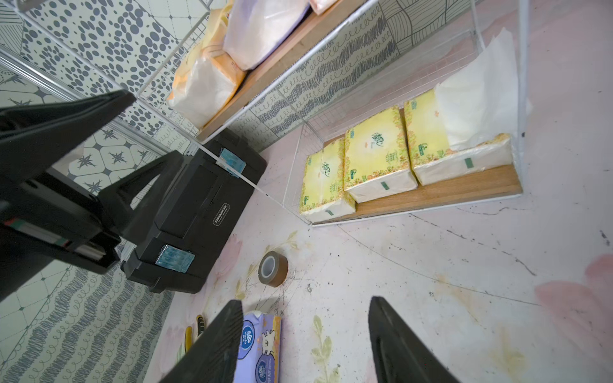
Along the tool's pointing axis, how far past the tip is the brown tape roll? Reply in plain English. Only counting the approach direction, the brown tape roll is forward of the fingertip plane by 23.1 centimetres.
The lavender floor pack closer than 20 centimetres to the fingertips? No.
gripper has to go right for the brown tape roll? No.
